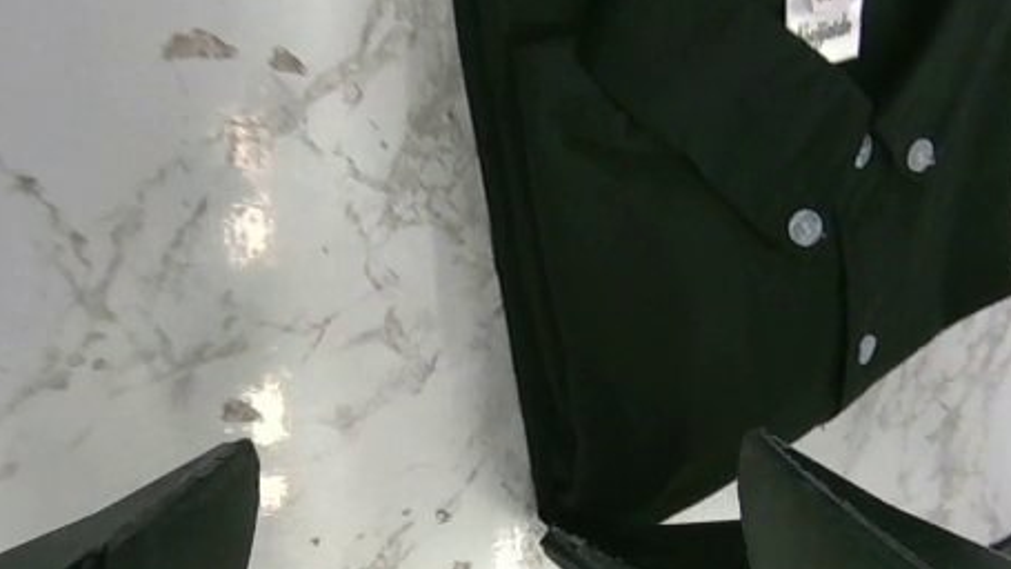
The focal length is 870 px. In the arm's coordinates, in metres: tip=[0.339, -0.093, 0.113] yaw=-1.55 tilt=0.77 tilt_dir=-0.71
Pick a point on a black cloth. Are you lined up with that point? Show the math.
Black cloth: at (661, 130)
Spot straight below the gripper: (289, 314)
Offset right in the image: about 0.104 m
Offset up in the image: about 0.044 m
Image right, in the arm's axes = (cos(yaw), sin(yaw)) = (cos(-1.55), sin(-1.55)) = (0.021, -1.000)
Image up, in the arm's axes = (-sin(yaw), cos(yaw)) = (1.000, 0.021)
Move = offset right * image right + offset up * image up = 0.104 * (0.021, -1.000) + 0.044 * (1.000, 0.021) = (0.046, -0.103) m
New position = tip + move = (0.339, -0.093) + (0.046, -0.103) = (0.385, -0.196) m
Distance to move = sqrt(0.046^2 + (-0.103)^2) = 0.113 m
Lined up (within 0.02 m)? 0.113 >= 0.02, so no
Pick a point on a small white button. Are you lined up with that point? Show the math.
Small white button: at (805, 230)
Spot straight below the gripper: (289, 314)
Offset right in the image: about 0.164 m
Offset up in the image: about 0.010 m
Image right, in the arm's axes = (cos(yaw), sin(yaw)) = (cos(-1.55), sin(-1.55)) = (0.021, -1.000)
Image up, in the arm's axes = (-sin(yaw), cos(yaw)) = (1.000, 0.021)
Move = offset right * image right + offset up * image up = 0.164 * (0.021, -1.000) + 0.010 * (1.000, 0.021) = (0.013, -0.164) m
New position = tip + move = (0.339, -0.093) + (0.013, -0.164) = (0.352, -0.257) m
Distance to move = sqrt(0.013^2 + (-0.164)^2) = 0.165 m
Lined up (within 0.02 m)? 0.165 >= 0.02, so no
